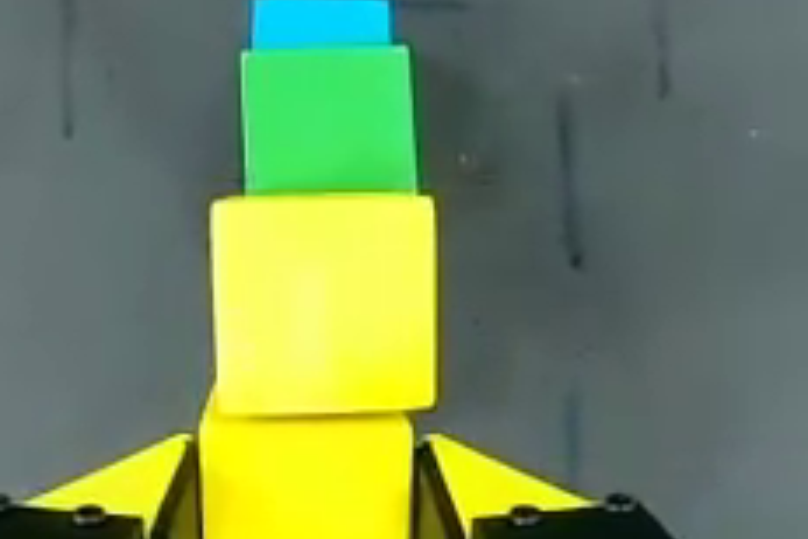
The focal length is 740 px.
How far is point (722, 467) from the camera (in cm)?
19.3
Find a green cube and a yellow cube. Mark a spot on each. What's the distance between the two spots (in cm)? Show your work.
Green cube: pixel (330, 106), depth ≈ 12.8 cm
Yellow cube: pixel (323, 281), depth ≈ 9.8 cm
Difference in the image plane ≈ 2.6 cm
Depth difference = 12.8 - 9.8 = 3.0 cm
Distance = sqrt(difference in the image plane^2 + depth difference^2) = sqrt(2.6^2 + 3.0^2) = 4.0 cm
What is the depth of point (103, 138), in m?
0.184
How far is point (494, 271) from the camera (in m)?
0.190
